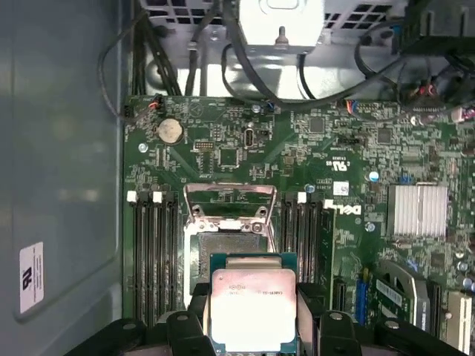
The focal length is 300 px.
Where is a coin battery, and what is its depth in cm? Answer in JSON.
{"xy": [171, 130], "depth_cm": 24.4}
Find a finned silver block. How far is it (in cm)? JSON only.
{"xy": [419, 211], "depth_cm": 24.4}
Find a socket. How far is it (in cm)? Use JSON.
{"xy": [229, 237], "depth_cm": 24.9}
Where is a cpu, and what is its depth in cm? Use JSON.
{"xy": [254, 308], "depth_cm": 14.9}
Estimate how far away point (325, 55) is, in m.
0.262
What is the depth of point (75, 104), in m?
0.178
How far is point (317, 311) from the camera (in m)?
0.118
